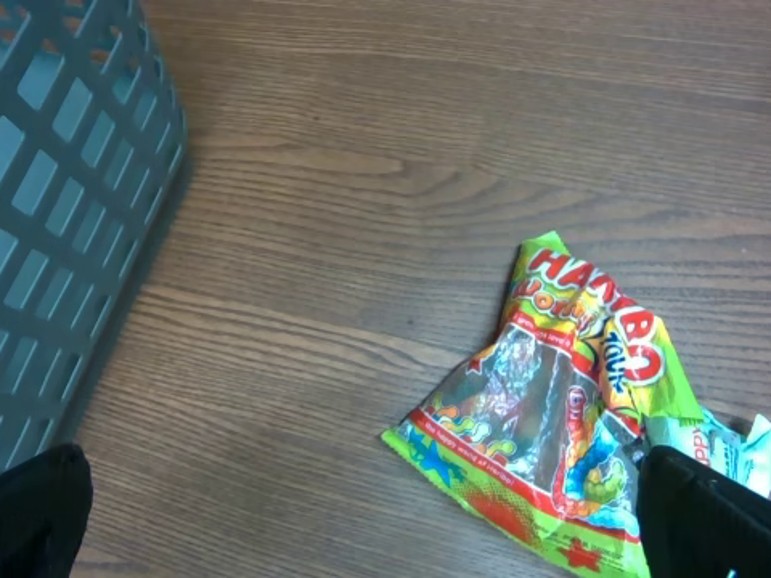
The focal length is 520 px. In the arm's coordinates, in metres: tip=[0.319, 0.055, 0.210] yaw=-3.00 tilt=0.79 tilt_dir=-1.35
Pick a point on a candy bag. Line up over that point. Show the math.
Candy bag: at (521, 435)
Going straight down, the gripper lands at: (385, 473)
Gap right in the image ≈ 0.070 m
Gap up in the image ≈ 0.019 m
Image right, in the arm's axes = (cos(yaw), sin(yaw)) = (cos(-3.00), sin(-3.00)) = (-0.990, -0.141)
Image up, in the arm's axes = (-sin(yaw), cos(yaw)) = (0.141, -0.990)
Move = gap right × image right + gap up × image up = 0.070 × (-0.990, -0.141) + 0.019 × (0.141, -0.990) = (-0.067, -0.029) m
New position = tip + move = (0.319, 0.055) + (-0.067, -0.029) = (0.252, 0.026) m
Distance to move = √((-0.067)² + (-0.029)²) = 0.073 m
Lined up already (within 0.02 m)? 0.073 ≥ 0.02, so no
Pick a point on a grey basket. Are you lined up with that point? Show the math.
Grey basket: at (13, 134)
Going straight down, the gripper lands at: (385, 473)
Gap right in the image ≈ -0.137 m
Gap up in the image ≈ 0.121 m
Image right, in the arm's axes = (cos(yaw), sin(yaw)) = (cos(-3.00), sin(-3.00)) = (-0.990, -0.141)
Image up, in the arm's axes = (-sin(yaw), cos(yaw)) = (0.141, -0.990)
Move = gap right × image right + gap up × image up = -0.137 × (-0.990, -0.141) + 0.121 × (0.141, -0.990) = (0.153, -0.100) m
New position = tip + move = (0.319, 0.055) + (0.153, -0.100) = (0.472, -0.045) m
Distance to move = √(0.153² + (-0.100)²) = 0.183 m
Lined up (within 0.02 m)? 0.183 ≥ 0.02, so no
